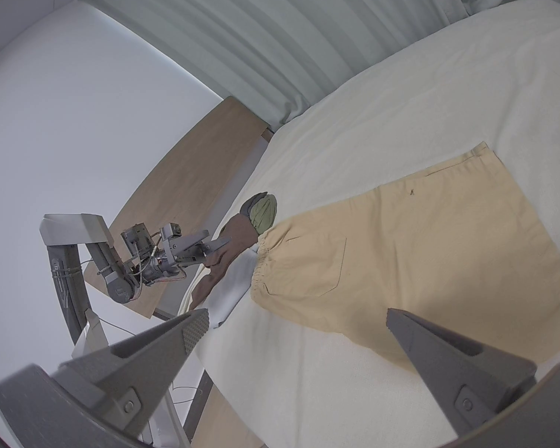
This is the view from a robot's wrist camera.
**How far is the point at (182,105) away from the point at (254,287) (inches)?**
Approximately 52.5 in.

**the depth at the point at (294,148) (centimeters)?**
Approximately 84.2 cm.

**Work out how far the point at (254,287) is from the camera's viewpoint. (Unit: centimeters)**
Approximately 40.2 cm.

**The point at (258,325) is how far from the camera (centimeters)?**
Approximately 37.9 cm.

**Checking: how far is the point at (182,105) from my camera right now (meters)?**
Approximately 1.116 m.

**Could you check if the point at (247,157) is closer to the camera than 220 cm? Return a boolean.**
True

